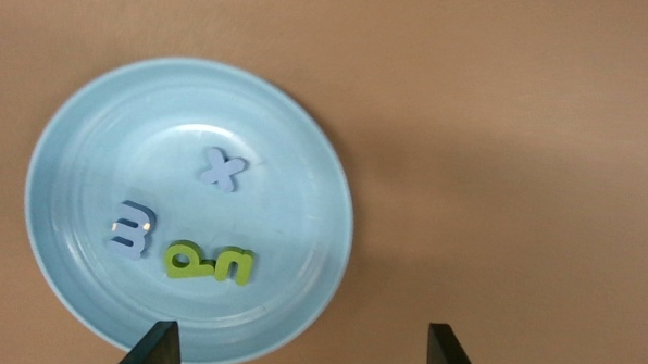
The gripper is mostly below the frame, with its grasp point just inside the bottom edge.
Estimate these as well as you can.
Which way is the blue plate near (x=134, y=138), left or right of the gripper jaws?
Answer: left
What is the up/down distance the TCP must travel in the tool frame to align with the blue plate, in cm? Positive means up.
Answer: +8.4
